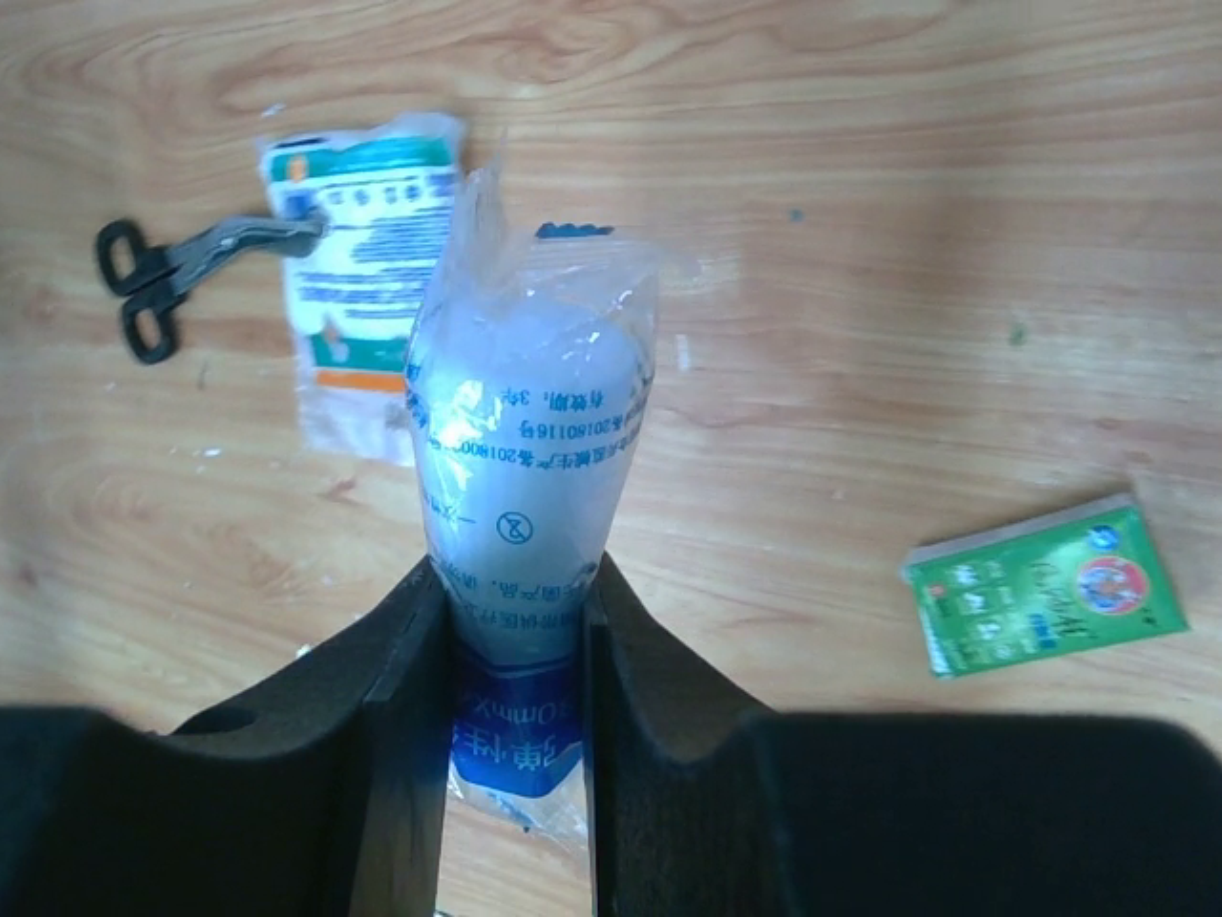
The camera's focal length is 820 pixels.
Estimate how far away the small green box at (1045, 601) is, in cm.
20.9
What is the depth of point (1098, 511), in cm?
20.5
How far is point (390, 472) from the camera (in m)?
0.33
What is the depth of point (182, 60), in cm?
31.8
